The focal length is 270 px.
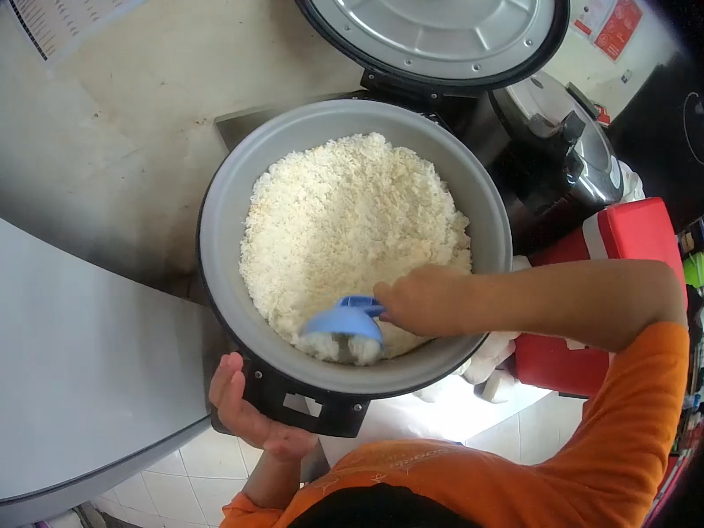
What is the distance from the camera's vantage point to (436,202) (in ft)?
1.163

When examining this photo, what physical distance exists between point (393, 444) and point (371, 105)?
0.494 meters

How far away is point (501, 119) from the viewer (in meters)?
0.372

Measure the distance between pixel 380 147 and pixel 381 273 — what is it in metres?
0.194

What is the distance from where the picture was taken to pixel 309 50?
0.377 metres

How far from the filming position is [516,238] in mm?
440

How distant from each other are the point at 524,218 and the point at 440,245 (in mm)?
211

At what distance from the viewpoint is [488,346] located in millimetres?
507

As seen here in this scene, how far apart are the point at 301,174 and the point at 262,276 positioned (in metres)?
0.163

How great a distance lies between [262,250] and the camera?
353mm

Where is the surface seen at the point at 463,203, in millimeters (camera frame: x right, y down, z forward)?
(163, -86, 365)

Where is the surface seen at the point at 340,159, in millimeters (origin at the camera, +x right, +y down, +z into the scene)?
(-15, -158, 392)

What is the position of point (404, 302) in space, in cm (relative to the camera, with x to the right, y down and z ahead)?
(5.3, 3.7, 26.5)

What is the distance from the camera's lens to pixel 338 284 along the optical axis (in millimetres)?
432

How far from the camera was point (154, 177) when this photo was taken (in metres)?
0.541

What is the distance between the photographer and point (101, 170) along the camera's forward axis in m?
0.440
